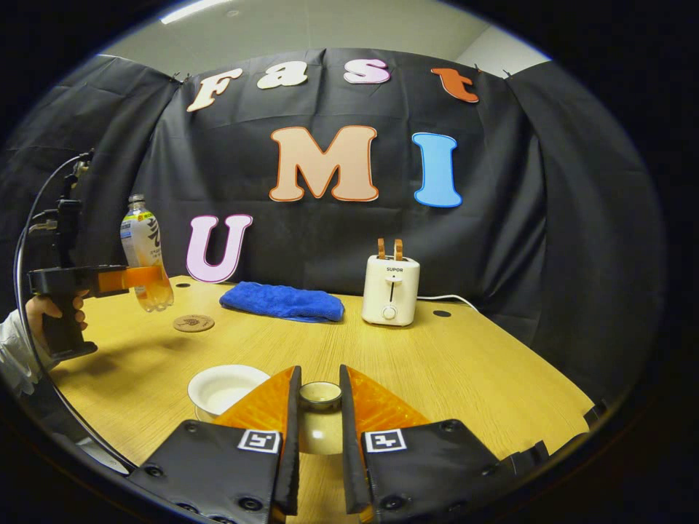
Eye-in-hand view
For this photo, is the surface at [151, 222] or the surface at [303, 392] closer to the camera?
The surface at [303, 392].

What's the camera depth reading for the surface at [231, 380]? [m]
0.213 m.

Depth reading at the surface at [202, 139]? [m]
0.758 m.

What is the distance between the camera and the surface at [419, 121]? [m]
0.712 m.

what depth is the surface at [232, 280] at
[m]
0.910 m.

Compute the depth of the surface at [427, 197] in camera coordinates. [m]
0.793 m.

Kindly provide the distance between the surface at [232, 280] and the surface at [419, 121]. [m]
1.065 m.

